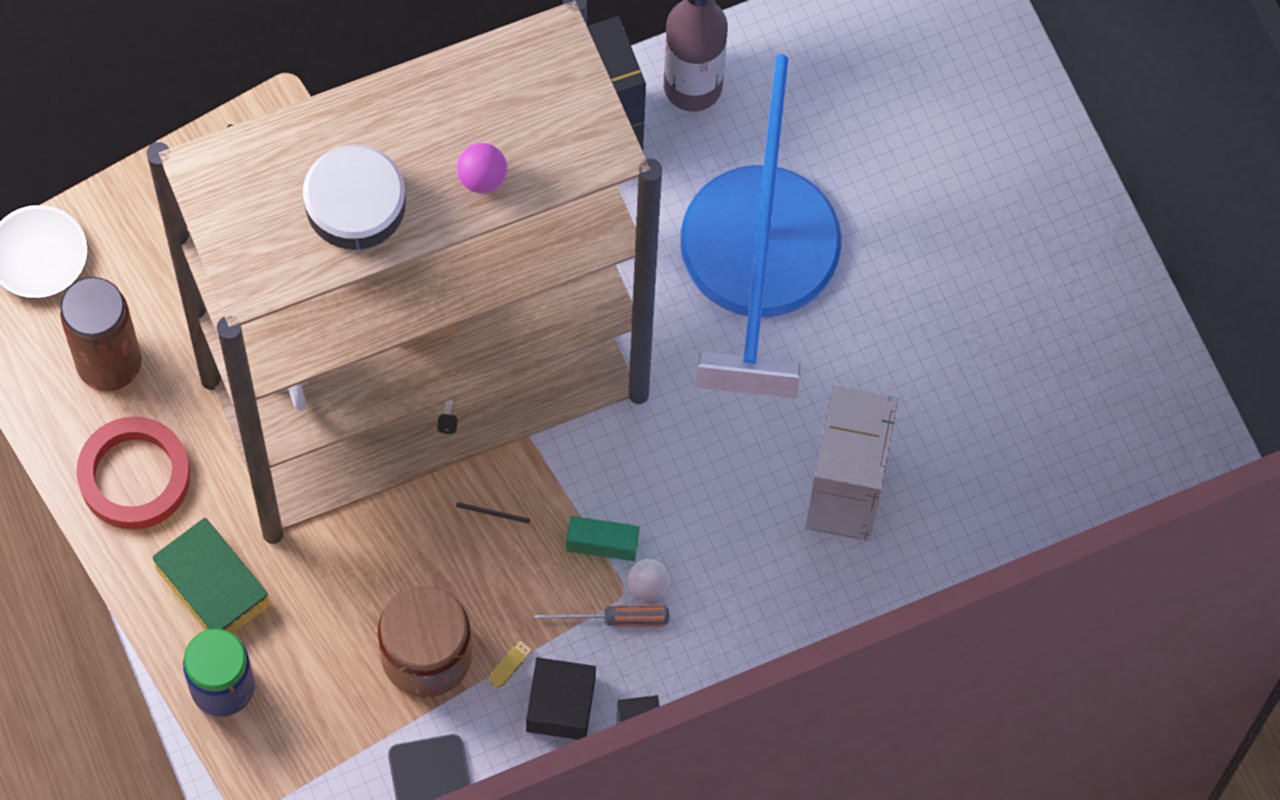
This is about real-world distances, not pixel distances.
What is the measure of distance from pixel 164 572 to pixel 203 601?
48mm

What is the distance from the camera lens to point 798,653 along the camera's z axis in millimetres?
3404

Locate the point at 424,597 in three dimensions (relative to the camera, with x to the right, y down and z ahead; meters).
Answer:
(-0.201, 0.185, 3.859)

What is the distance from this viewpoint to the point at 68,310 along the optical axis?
153.19 inches

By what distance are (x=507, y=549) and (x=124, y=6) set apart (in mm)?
739

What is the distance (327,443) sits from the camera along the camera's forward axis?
381.0 centimetres

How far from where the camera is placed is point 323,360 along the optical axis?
3.640 metres

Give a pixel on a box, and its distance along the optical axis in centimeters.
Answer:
(560, 698), 388.7 centimeters

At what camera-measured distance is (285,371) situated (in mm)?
3636

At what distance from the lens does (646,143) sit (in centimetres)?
412.7

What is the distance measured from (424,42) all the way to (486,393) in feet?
2.442

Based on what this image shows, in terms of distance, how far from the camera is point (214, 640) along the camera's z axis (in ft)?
12.602

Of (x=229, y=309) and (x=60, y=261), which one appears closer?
(x=229, y=309)

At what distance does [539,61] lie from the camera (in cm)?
353.9

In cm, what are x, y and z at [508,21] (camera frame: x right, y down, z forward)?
(-14.9, -43.0, 469.2)

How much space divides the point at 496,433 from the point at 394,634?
26.5 centimetres

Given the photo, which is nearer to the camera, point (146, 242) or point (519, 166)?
point (519, 166)

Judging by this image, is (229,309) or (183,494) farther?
(183,494)
